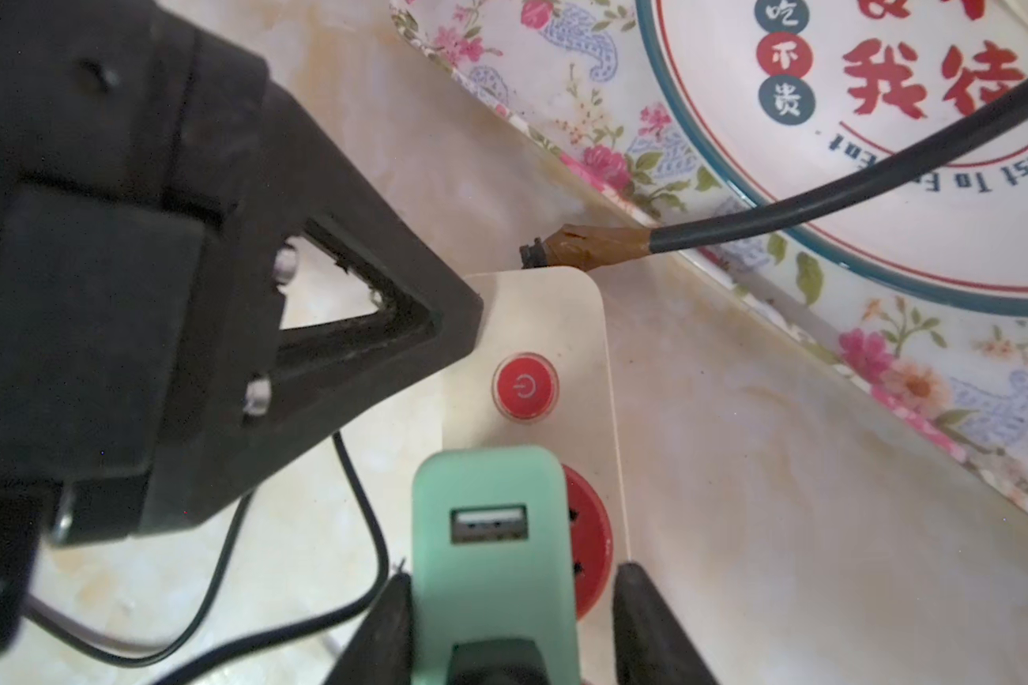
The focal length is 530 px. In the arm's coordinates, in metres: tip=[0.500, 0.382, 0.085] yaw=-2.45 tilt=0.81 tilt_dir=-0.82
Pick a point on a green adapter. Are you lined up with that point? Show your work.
Green adapter: pixel (494, 581)
Where the gripper would land if lowered vertically: (518, 601)
Gap right in the picture ≈ -0.003 m
Gap up in the picture ≈ 0.004 m
Picture right, in the arm's axes = (cos(yaw), sin(yaw)) = (cos(-2.45), sin(-2.45)) = (-0.770, -0.638)
Picture up, in the arm's axes = (-sin(yaw), cos(yaw)) = (0.638, -0.770)
Move = gap right × picture right + gap up × picture up = -0.003 × (-0.770, -0.638) + 0.004 × (0.638, -0.770) = (0.005, -0.001) m
Goal = tip + move = (0.500, 0.382) + (0.005, -0.001) = (0.505, 0.381) m
Distance to move = √(0.005² + (-0.001)²) = 0.005 m
Lined up (within 0.02 m)? 0.005 < 0.02, so yes
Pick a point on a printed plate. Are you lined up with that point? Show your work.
Printed plate: pixel (967, 88)
Where the gripper would land if lowered vertically: (518, 601)
Gap right in the picture ≈ 0.149 m
Gap up in the picture ≈ 0.140 m
Picture right, in the arm's axes = (cos(yaw), sin(yaw)) = (cos(-2.45), sin(-2.45)) = (-0.770, -0.638)
Picture up, in the arm's axes = (-sin(yaw), cos(yaw)) = (0.638, -0.770)
Move = gap right × picture right + gap up × picture up = 0.149 × (-0.770, -0.638) + 0.140 × (0.638, -0.770) = (-0.025, -0.203) m
Goal = tip + move = (0.500, 0.382) + (-0.025, -0.203) = (0.475, 0.179) m
Distance to move = √((-0.025)² + (-0.203)²) = 0.205 m
Lined up (within 0.02 m)? 0.205 ≥ 0.02, so no
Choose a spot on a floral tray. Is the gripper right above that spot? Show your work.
Floral tray: pixel (515, 5)
Where the gripper would land if lowered vertically: (518, 601)
Gap right in the picture ≈ -0.006 m
Gap up in the picture ≈ 0.186 m
Picture right, in the arm's axes = (cos(yaw), sin(yaw)) = (cos(-2.45), sin(-2.45)) = (-0.770, -0.638)
Picture up, in the arm's axes = (-sin(yaw), cos(yaw)) = (0.638, -0.770)
Move = gap right × picture right + gap up × picture up = -0.006 × (-0.770, -0.638) + 0.186 × (0.638, -0.770) = (0.123, -0.139) m
Goal = tip + move = (0.500, 0.382) + (0.123, -0.139) = (0.623, 0.243) m
Distance to move = √(0.123² + (-0.139)²) = 0.186 m
Lined up (within 0.02 m)? 0.186 ≥ 0.02, so no
